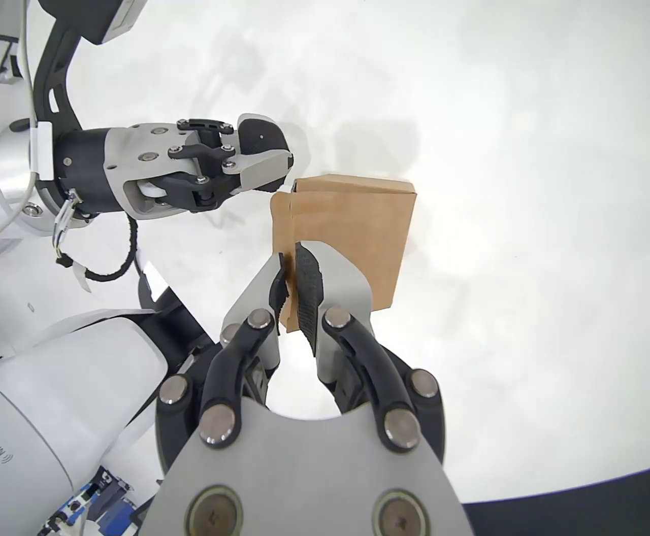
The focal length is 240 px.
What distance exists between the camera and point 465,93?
0.177m

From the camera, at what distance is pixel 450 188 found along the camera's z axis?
7.99 inches

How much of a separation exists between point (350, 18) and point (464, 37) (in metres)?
0.090

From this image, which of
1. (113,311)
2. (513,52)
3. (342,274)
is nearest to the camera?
(342,274)

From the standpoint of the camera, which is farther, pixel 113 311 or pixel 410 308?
pixel 113 311

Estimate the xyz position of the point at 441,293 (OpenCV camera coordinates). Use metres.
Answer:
(0.124, 0.037, 0.237)

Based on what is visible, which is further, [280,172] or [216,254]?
[216,254]

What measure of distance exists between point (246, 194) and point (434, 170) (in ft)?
0.632

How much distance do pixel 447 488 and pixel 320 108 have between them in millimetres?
250

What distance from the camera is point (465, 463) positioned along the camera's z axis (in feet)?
0.973

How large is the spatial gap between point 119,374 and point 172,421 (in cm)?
42.3

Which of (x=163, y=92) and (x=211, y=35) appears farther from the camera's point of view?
(x=163, y=92)

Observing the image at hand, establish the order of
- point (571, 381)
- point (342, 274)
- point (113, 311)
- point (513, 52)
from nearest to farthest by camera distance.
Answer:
point (342, 274)
point (513, 52)
point (571, 381)
point (113, 311)

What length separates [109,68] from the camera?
0.886 feet

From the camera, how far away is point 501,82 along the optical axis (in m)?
0.166

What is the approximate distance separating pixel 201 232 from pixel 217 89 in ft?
0.539

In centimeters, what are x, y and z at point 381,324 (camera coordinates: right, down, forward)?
(7.3, 7.6, 27.2)

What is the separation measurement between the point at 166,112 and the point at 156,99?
1.9 centimetres

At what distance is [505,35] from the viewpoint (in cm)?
15.5

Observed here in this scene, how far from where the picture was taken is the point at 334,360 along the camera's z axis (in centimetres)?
8.6

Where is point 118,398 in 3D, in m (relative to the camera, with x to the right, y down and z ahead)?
(-0.293, 0.211, 0.342)

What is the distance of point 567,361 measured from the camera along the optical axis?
213 mm

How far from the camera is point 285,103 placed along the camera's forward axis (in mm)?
224
